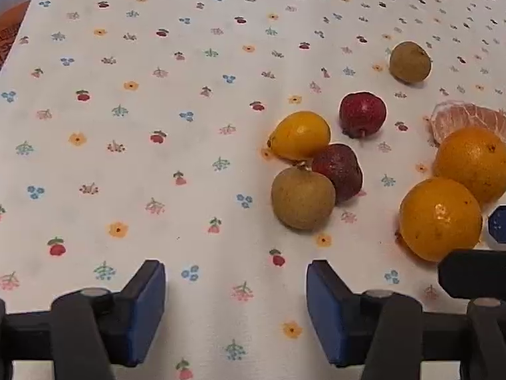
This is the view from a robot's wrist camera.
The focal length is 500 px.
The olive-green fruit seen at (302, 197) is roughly 1 inch across.
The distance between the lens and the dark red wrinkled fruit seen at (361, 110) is 10 inches.
